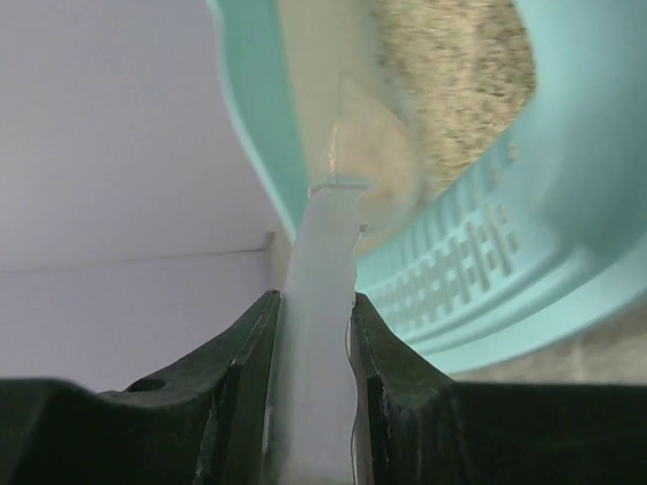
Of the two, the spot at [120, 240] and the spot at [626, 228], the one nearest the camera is the spot at [626, 228].
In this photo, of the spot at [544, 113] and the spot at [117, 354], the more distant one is the spot at [117, 354].
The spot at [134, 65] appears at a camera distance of 0.576 m.
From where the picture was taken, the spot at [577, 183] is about 0.130 m away.
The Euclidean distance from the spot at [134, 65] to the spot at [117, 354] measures 0.555 m.
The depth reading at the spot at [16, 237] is 0.822 m.
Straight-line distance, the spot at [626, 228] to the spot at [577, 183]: 0.020 m.
